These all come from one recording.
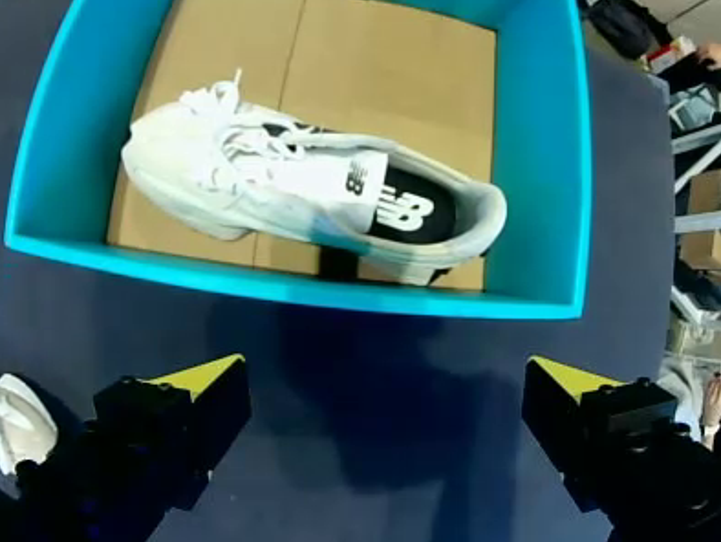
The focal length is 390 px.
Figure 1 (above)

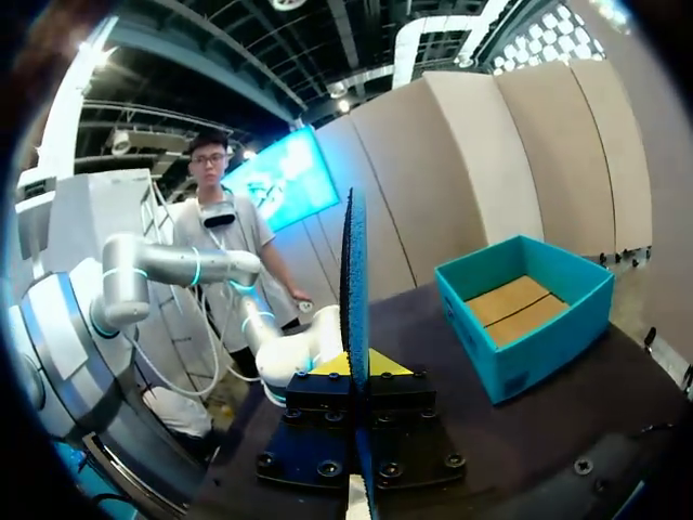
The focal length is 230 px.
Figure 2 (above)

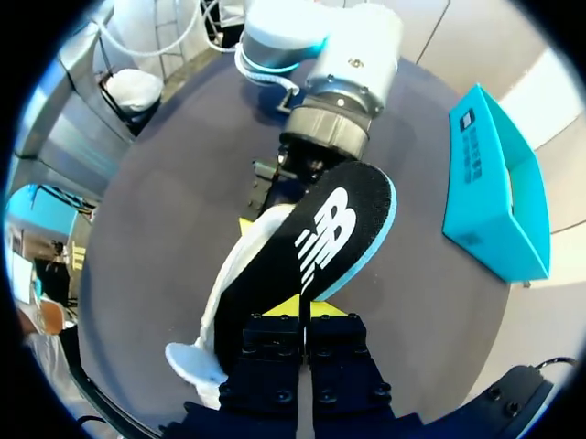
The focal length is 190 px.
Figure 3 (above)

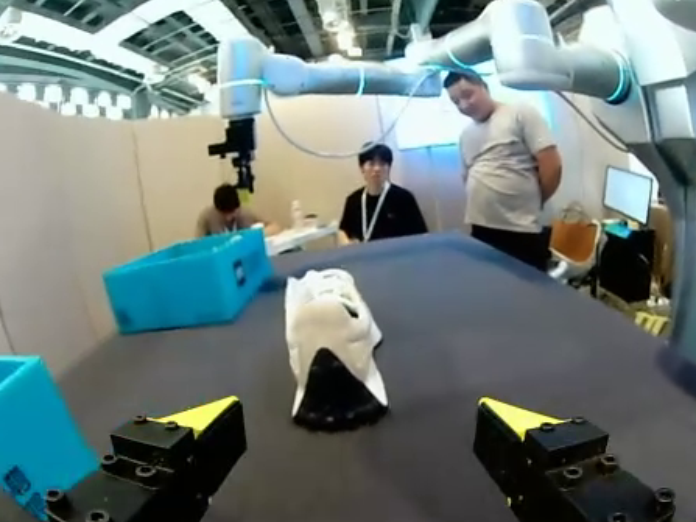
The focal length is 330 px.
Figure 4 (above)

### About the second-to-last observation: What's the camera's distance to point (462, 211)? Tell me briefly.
The camera is 0.230 metres from point (462, 211).

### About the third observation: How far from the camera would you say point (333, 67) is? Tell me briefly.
About 0.141 metres.

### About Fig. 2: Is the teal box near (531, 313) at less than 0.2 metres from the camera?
No.

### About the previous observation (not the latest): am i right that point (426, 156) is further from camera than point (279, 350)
Yes.

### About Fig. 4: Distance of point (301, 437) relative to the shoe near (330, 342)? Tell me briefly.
Around 0.100 metres.

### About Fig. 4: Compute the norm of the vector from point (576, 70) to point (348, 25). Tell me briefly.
approx 5.442 metres

